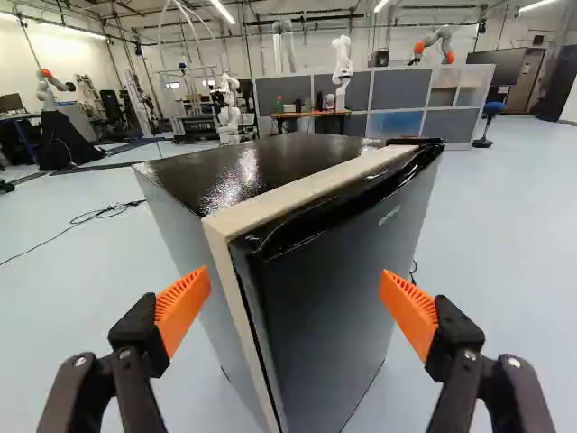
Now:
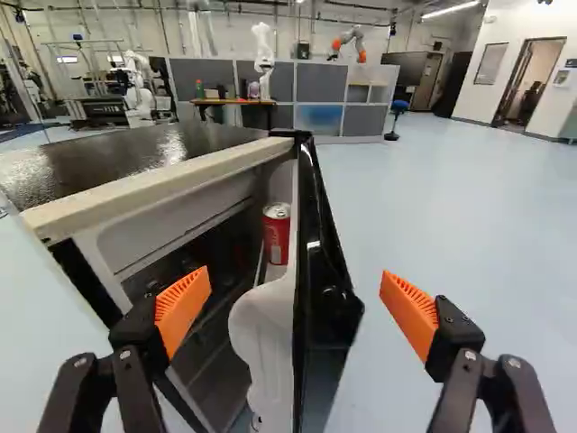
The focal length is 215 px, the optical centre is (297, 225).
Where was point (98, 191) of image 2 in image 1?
[267, 200]
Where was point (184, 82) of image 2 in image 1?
[266, 99]
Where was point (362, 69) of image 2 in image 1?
[449, 71]
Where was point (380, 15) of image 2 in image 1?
[465, 14]
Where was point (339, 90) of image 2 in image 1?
[421, 95]
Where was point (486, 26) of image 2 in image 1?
out of view
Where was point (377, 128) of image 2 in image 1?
[465, 134]
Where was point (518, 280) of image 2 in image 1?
out of view
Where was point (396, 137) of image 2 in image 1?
[488, 144]
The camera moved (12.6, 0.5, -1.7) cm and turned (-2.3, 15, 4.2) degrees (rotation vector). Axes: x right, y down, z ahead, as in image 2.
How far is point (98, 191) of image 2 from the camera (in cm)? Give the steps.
Match in image 1: (267, 200)
Lens distortion: small
Without the rotation = (267, 200) rotated by (2.3, -15, -4.2) degrees = (203, 194)
Parallax in x = 203 - 98 = 105 px
Pixels from centre = 203 - 297 = -94 px
Depth = (focal length * move right - pixels from centre * move ahead) / parallax = (215 * 12.6 - (-94) * (-1.7)) / 105 = (2709 - 159.8) / 105 = 2549.2 / 105 = 24.3 cm
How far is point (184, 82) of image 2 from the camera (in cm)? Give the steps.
Match in image 1: (266, 99)
Lens distortion: small
Without the rotation = (266, 99) rotated by (2.3, -15, -4.2) degrees = (192, 81)
Parallax in x = 192 - 184 = 8 px, too small to triangulate
Estimated depth ≈ 274.4 cm
